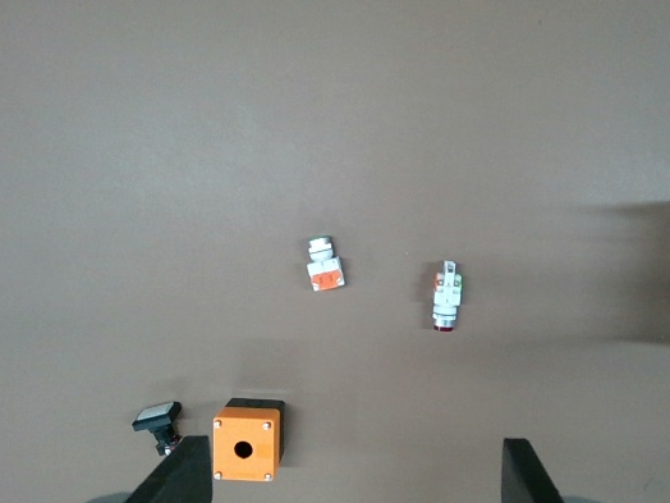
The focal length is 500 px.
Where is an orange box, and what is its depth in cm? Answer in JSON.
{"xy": [248, 428], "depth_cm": 57.9}
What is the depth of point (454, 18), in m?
0.58
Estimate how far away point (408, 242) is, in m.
0.61
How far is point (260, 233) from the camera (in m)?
0.61
